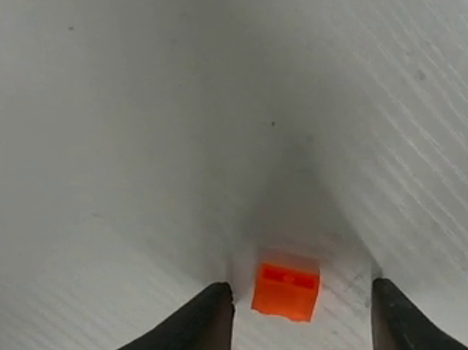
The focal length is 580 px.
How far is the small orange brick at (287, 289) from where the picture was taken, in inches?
5.7in.
